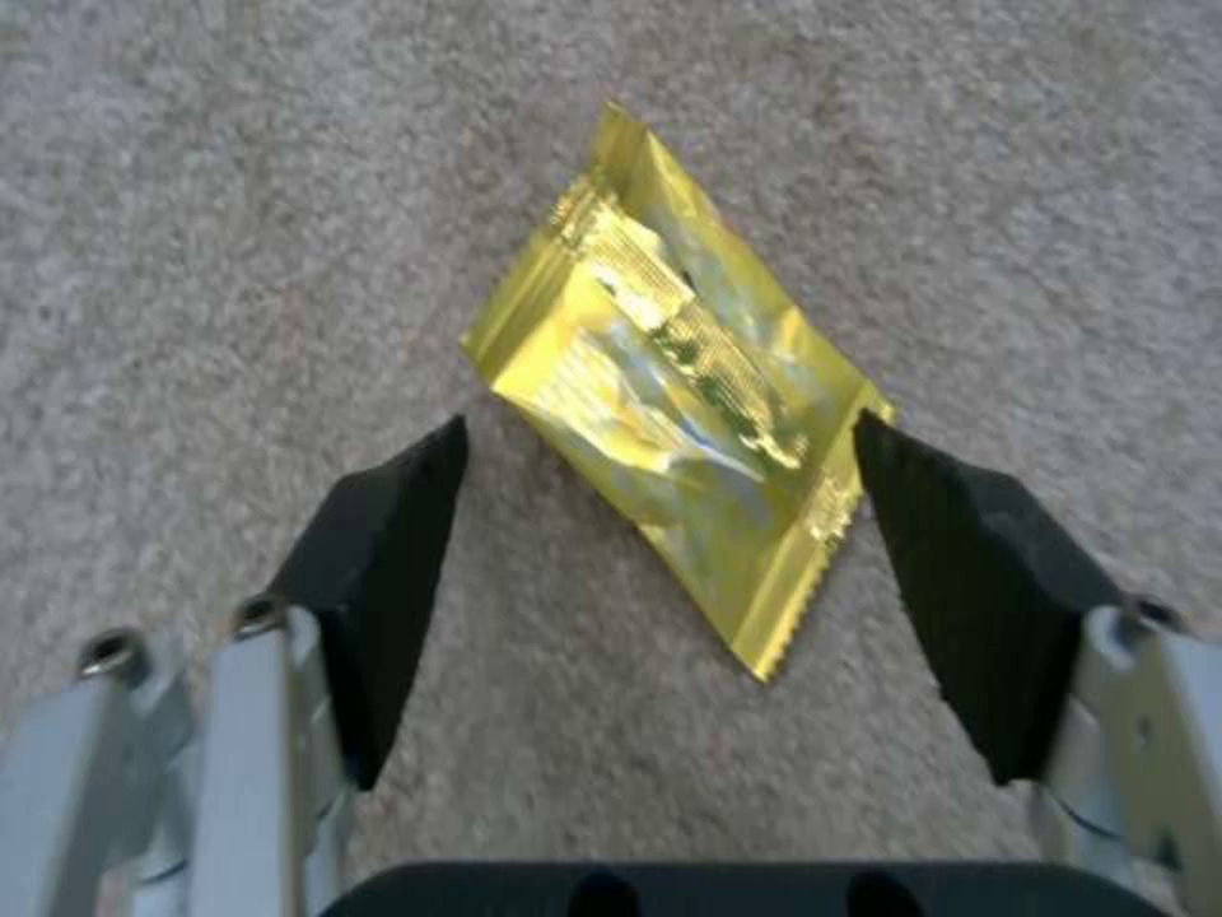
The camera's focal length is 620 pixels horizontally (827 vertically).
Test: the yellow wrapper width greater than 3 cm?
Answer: Yep.
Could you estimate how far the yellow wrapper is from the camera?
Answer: 11.9 cm.
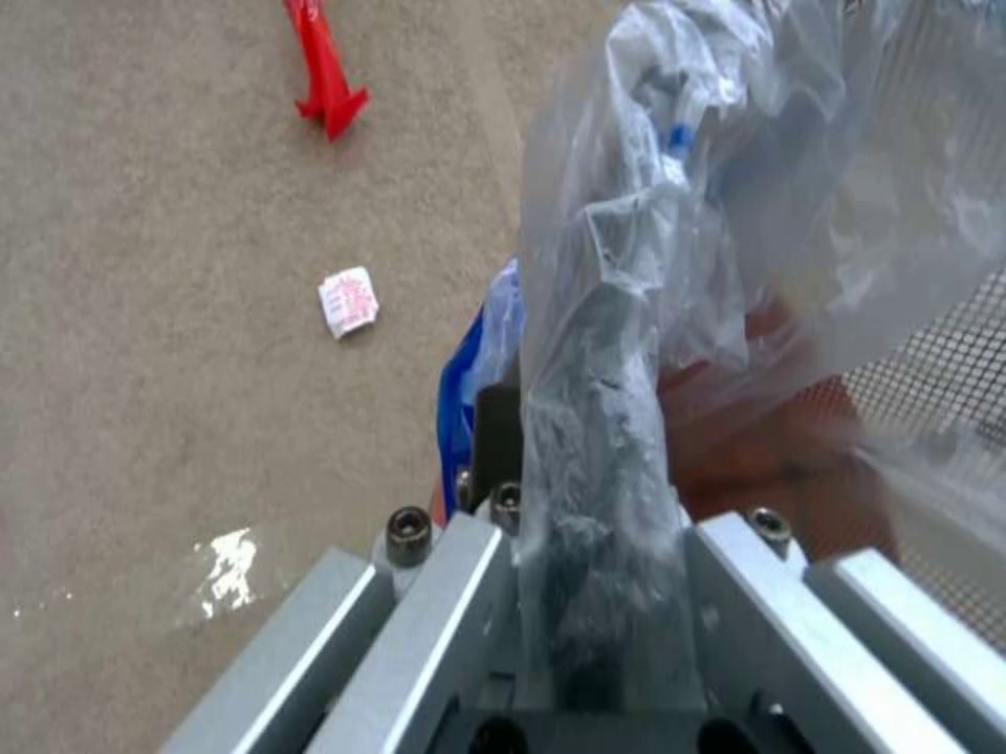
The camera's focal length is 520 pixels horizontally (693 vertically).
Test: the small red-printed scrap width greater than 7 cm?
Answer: Nope.
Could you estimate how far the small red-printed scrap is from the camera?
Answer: 46.5 cm.
